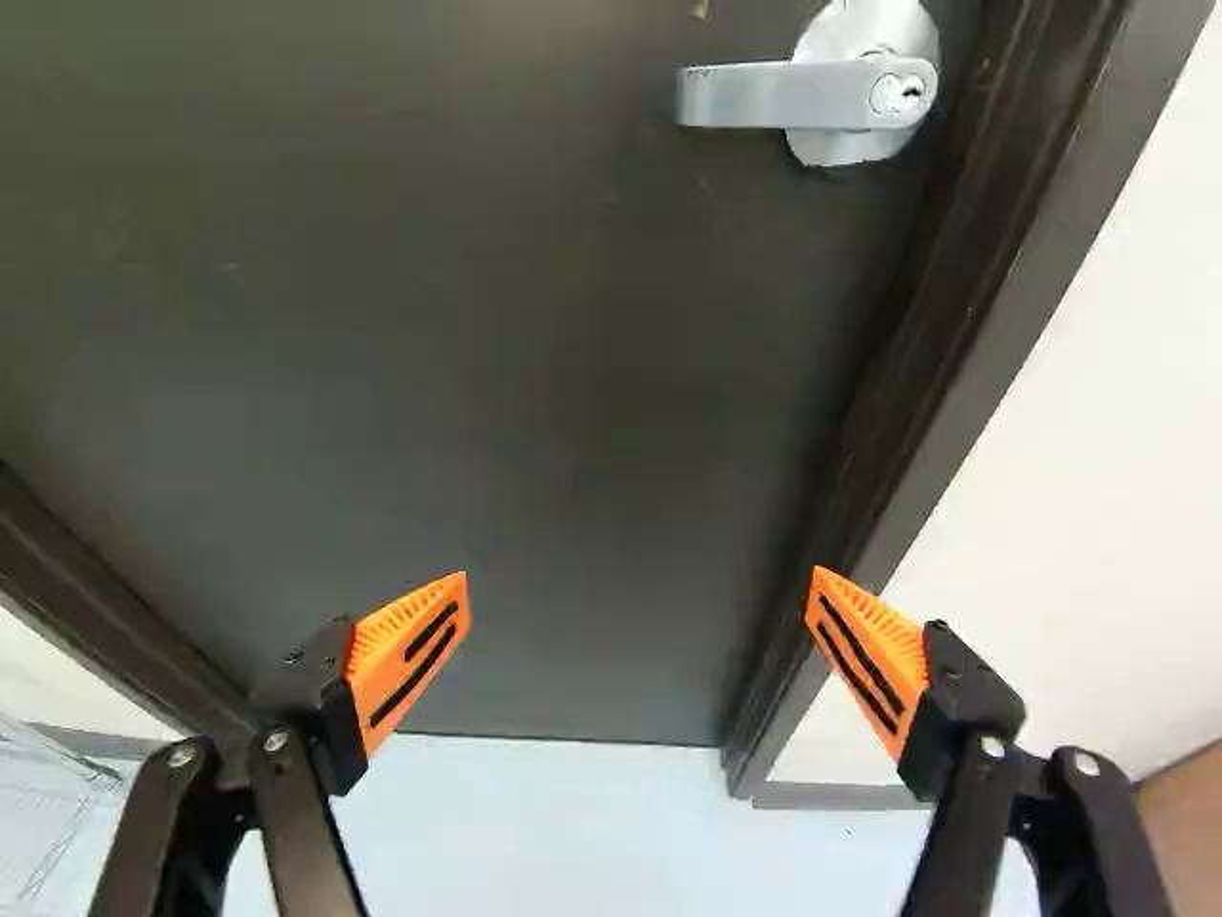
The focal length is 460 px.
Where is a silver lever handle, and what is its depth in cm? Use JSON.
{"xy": [776, 94], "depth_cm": 22.8}
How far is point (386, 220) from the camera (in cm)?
32.4
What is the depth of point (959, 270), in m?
0.271
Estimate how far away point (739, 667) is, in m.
0.686
